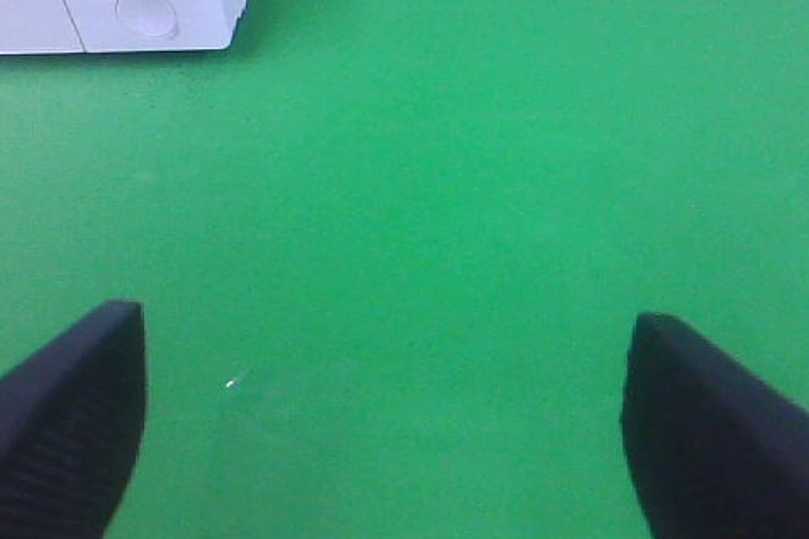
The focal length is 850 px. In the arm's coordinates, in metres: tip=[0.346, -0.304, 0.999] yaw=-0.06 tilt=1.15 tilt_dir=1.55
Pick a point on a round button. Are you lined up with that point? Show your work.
Round button: pixel (146, 14)
Going straight down, the gripper lands: below the picture
Error right in the picture ~ -0.153 m
Error up in the picture ~ 0.350 m
Picture right, in the arm's axes = (cos(yaw), sin(yaw)) = (cos(-0.06), sin(-0.06)) = (0.998, -0.060)
Picture up, in the arm's axes = (-sin(yaw), cos(yaw)) = (0.060, 0.998)
Move = error right * picture right + error up * picture up = -0.153 * (0.998, -0.060) + 0.350 * (0.060, 0.998) = (-0.132, 0.358) m
Target = tip + move = (0.346, -0.304) + (-0.132, 0.358) = (0.214, 0.054) m
Length of the move = sqrt((-0.132)**2 + 0.358**2) = 0.382 m
Lined up (within 0.02 m)? 0.382 >= 0.02, so no
